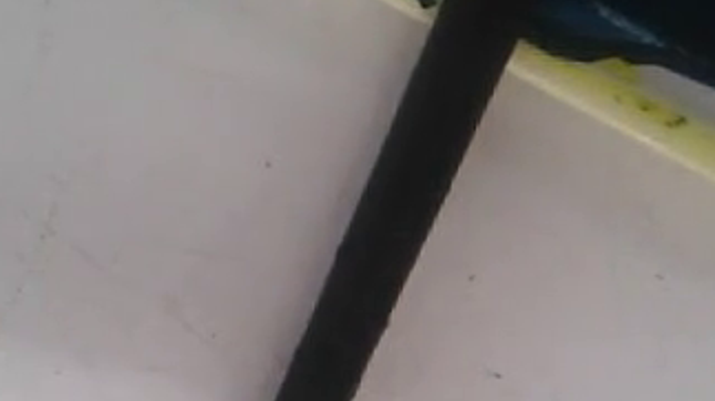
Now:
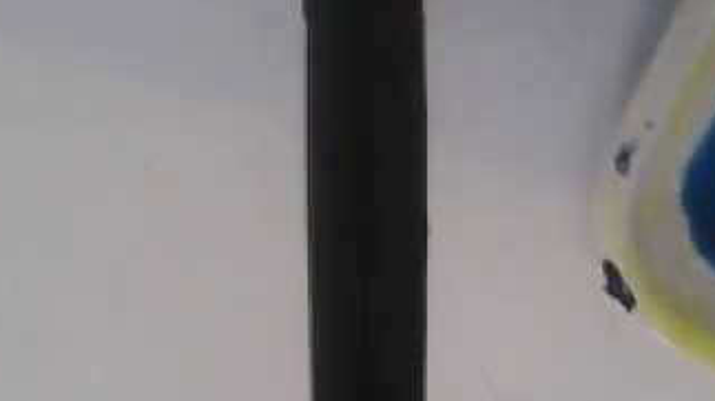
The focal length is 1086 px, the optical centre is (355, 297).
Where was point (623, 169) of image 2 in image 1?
out of view
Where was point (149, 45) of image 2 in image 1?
out of view
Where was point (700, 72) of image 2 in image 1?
out of view
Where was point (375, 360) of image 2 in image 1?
moved
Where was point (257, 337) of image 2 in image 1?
out of view
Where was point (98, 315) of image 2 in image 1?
out of view
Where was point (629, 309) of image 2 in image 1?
out of view
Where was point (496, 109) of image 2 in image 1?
out of view
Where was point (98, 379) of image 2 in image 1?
out of view
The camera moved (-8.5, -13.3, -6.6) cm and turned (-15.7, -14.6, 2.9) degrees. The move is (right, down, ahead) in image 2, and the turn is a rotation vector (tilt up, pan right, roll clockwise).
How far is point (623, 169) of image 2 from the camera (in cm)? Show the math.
Match in image 1: out of view, so can't triangulate
Estimated depth ≈ 21.0 cm
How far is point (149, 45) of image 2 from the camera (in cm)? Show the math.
Match in image 1: out of view, so can't triangulate
Estimated depth ≈ 22.7 cm
